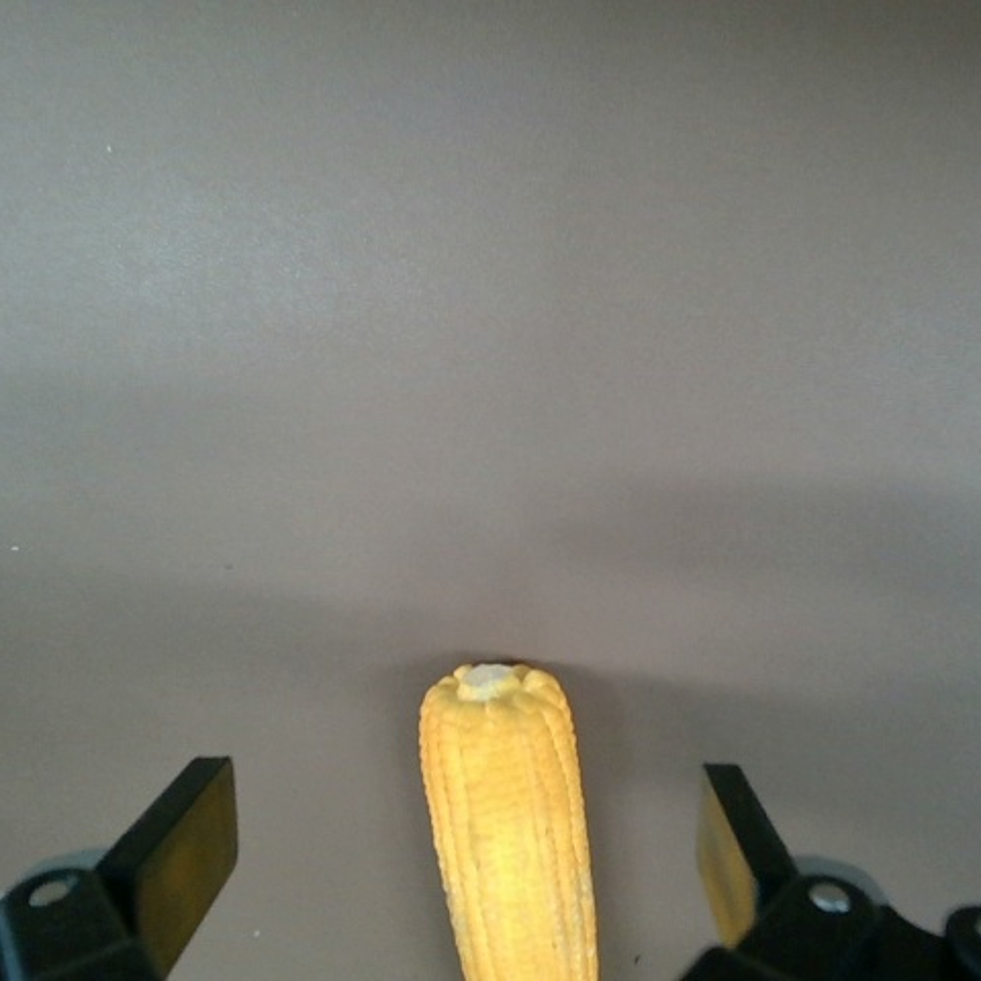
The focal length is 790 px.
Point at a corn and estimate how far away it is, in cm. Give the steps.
Location: (501, 767)
Edges: (434, 835), (582, 816)
Apparent span = √((582 − 434)² + (835 − 816)²) = 149 px
Physical span ≈ 4.8 cm
Distance = focal length × physical span / apparent span = 790 × 4.8 / 149 = 25.4 cm
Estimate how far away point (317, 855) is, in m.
0.298
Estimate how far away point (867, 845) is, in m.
0.284
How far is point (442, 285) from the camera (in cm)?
26.5
